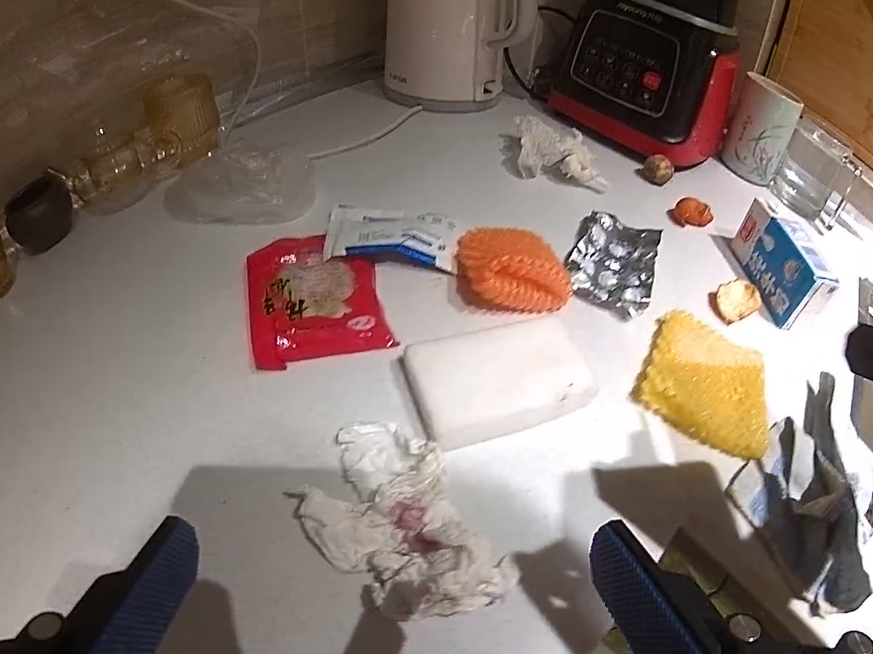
(1) Which way, left or right, should the view swing so the shot moves off the red packet near (312, 309) and onto the white foam block near (507, 379)?
Solution: Right
(2) Starting at the red packet near (312, 309) in the picture, which horizontal direction leads toward the white foam block near (507, 379), right or left?
Solution: Right
